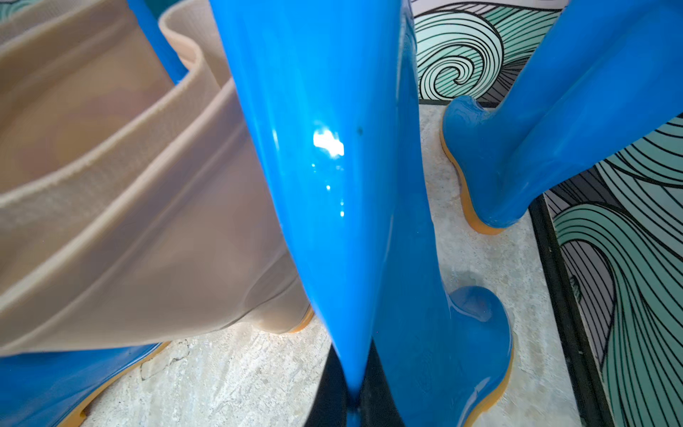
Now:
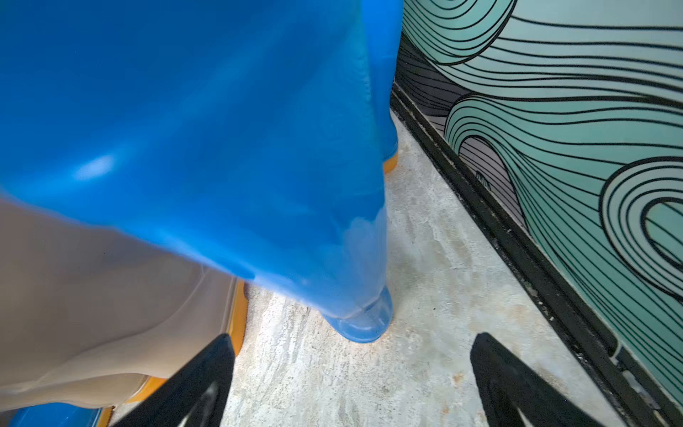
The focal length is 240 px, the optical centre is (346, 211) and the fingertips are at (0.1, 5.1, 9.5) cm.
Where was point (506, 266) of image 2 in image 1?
[574, 398]
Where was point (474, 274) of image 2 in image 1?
[540, 387]
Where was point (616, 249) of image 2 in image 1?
out of view
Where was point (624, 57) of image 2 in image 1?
out of view
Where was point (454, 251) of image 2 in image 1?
[528, 353]
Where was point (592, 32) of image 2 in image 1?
out of view
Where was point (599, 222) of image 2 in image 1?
out of view
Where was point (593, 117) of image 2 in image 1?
out of view
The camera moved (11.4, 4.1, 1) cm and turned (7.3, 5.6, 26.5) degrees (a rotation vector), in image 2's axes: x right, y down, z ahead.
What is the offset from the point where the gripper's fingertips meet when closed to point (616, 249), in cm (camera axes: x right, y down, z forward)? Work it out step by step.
Match in image 1: out of view, so can't triangulate
Estimated depth ≈ 21.4 cm
Right of the camera ≈ 24.2 cm
Down from the camera ≈ 3.2 cm
From the fingertips = (right, down, depth) - fingertips = (24.2, 3.2, 21.4) - (0.1, 5.1, 9.5) = (24.1, -1.9, 11.9) cm
Between the fingers? no
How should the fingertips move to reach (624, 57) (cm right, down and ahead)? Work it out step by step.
Match in image 1: out of view, so can't triangulate
Estimated depth ≈ 16.5 cm
Right of the camera ≈ 19.2 cm
Down from the camera ≈ -9.9 cm
From the fingertips = (right, down, depth) - fingertips = (19.2, -9.9, 16.5) - (0.1, 5.1, 9.5) = (19.1, -15.0, 7.0) cm
Between the fingers? no
